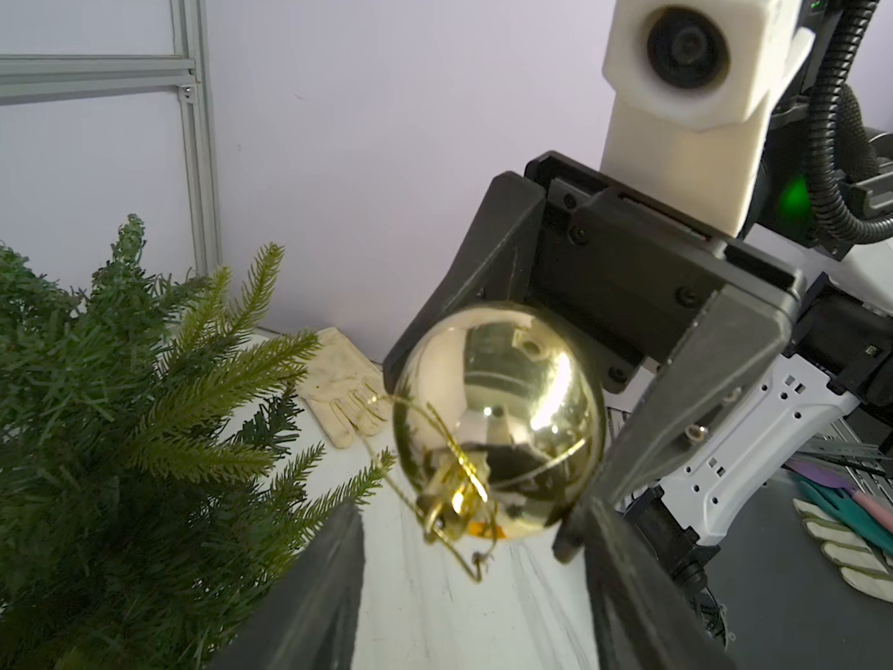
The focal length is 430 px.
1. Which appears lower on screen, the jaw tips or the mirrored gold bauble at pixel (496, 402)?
In the photo, the jaw tips appear lower than the mirrored gold bauble at pixel (496, 402).
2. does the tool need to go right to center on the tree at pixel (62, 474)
No
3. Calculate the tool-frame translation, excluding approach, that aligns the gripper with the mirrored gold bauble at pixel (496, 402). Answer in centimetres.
You'd move 0.4 cm to the right and 2.0 cm up.
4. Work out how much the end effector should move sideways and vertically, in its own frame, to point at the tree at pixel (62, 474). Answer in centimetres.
To center the tree at pixel (62, 474) on the tool axis, the gripper moves 19.2 cm to the left and 7.5 cm down.
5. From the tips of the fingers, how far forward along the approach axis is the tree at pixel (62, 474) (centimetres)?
I'd say 7.6 cm.
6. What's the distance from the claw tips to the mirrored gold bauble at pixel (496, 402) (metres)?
Something like 0.025 m.
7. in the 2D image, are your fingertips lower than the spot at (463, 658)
No.
